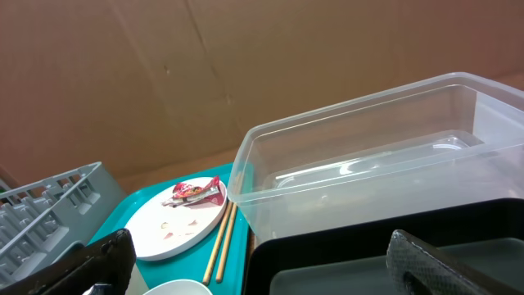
Query: Can you tell if your hand is to the left of the large white plate at column 155, row 248? Yes or no?
Result: No.
Query: is the robot hand on the right or left of the shiny red snack wrapper at column 190, row 195 in this shot?
Result: Right.
Query: Up or down: which image direction moves the gripper away from the large white plate at column 155, row 248?
Result: Up.
Query: Ignoring left and right, is the shiny red snack wrapper at column 190, row 195 up or down from the large white plate at column 155, row 248 in the picture?
Result: Up.
